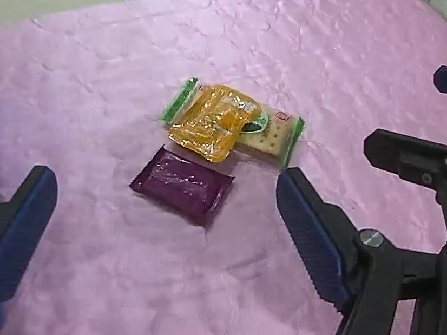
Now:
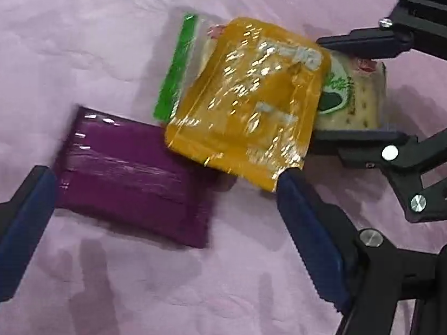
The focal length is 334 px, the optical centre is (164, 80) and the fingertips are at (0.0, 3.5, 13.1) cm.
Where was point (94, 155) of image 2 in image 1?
[164, 171]
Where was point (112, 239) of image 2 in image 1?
[160, 213]
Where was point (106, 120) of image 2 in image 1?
[177, 159]
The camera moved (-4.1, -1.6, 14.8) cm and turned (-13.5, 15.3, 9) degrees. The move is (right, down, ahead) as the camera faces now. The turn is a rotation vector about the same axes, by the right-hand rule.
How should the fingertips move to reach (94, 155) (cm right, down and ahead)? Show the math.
In image 1: (164, 171)
Lens distortion: small
Corrected for the turn = (164, 171) rotated by (13.5, -15.3, -9) degrees = (83, 97)
Parallax in y = 97 − 155 = -58 px
Pixels from centre = 97 − 80 = 17 px
Depth = (focal length × move down − pixels from centre × move ahead) / parallax = (334 × (-1.6) − 17 × 14.8) / (-58) = (-534.4 − 251.6) / (-58) = -786 / (-58) = 13.6 cm
Right of the camera ≈ -3.0 cm
Down from the camera ≈ 3.2 cm
From the fingertips = (right, down, depth) − fingertips = (-3.0, 3.2, 13.6) − (0.0, 3.5, 13.1) = (-3.0, -0.3, 0.5) cm
Between the fingers? maybe
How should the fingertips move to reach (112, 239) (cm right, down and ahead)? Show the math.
In image 1: (160, 213)
Lens distortion: large, but it mostly cancels out here
Corrected for the turn = (160, 213) rotated by (13.5, -15.3, -9) degrees = (86, 137)
Parallax in y = 137 − 239 = -102 px
Pixels from centre = 137 − 80 = 57 px
Depth = (focal length × move down − pixels from centre × move ahead) / parallax = (334 × (-1.6) − 57 × 14.8) / (-102) = (-534.4 − 843.6) / (-102) = -1378 / (-102) = 13.5 cm
Right of the camera ≈ -2.3 cm
Down from the camera ≈ 7.1 cm
From the fingertips = (right, down, depth) − fingertips = (-2.3, 7.1, 13.5) − (0.0, 3.5, 13.1) = (-2.3, 3.6, 0.4) cm
Between the fingers? no
